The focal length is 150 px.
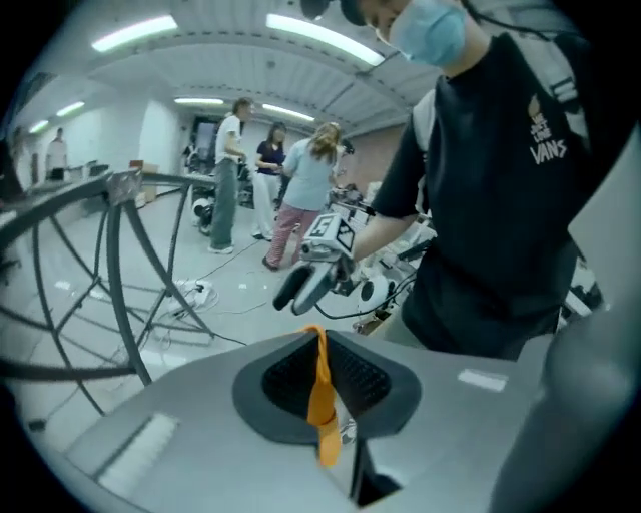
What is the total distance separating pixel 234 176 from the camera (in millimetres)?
1301

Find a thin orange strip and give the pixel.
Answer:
(323, 401)

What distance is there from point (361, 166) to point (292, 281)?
3.585 metres

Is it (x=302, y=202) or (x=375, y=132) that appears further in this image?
(x=375, y=132)

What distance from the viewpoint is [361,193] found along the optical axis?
2.879 m

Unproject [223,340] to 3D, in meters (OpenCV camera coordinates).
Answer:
(-0.582, 0.504, 0.759)

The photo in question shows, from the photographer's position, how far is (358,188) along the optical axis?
3.055 meters

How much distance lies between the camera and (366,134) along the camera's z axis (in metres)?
2.929

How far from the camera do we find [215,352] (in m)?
0.678

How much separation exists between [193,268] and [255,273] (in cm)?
61.6

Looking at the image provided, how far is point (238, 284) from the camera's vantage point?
1225 millimetres

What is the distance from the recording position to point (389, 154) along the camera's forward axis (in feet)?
7.443

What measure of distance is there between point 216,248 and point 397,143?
3191mm

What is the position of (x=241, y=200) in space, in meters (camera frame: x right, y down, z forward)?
(-2.111, -1.535, 3.694)

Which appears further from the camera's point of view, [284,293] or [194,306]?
[194,306]

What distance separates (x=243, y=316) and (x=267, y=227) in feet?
4.833

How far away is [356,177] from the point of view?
315.7cm

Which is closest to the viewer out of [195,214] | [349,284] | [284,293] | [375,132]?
[284,293]
